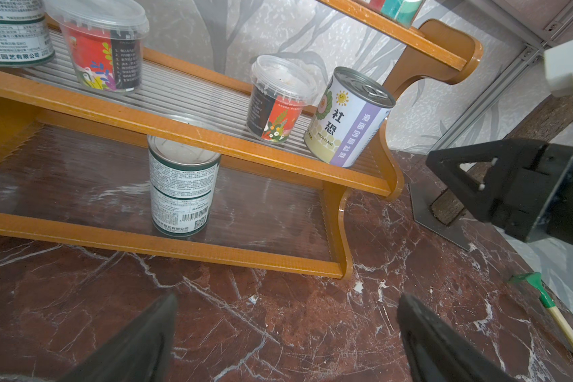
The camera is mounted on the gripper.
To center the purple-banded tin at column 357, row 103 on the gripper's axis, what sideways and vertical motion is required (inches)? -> Right by 2.8 in / up by 1.9 in.
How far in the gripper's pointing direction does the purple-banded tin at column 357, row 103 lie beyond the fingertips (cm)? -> 16.9 cm.
